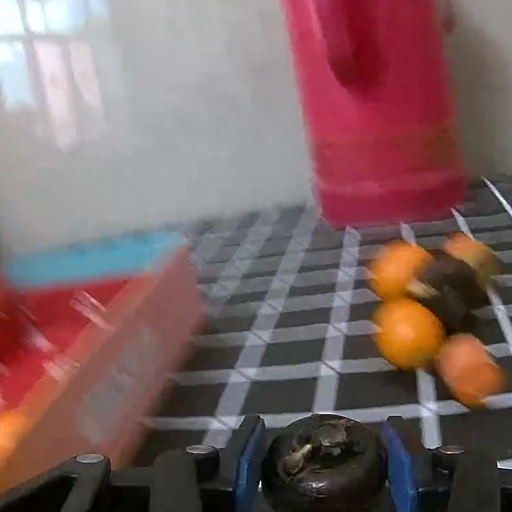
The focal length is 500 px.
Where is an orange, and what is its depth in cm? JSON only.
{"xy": [408, 336], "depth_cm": 22.1}
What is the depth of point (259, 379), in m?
0.247
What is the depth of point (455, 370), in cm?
19.8
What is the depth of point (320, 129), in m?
0.414
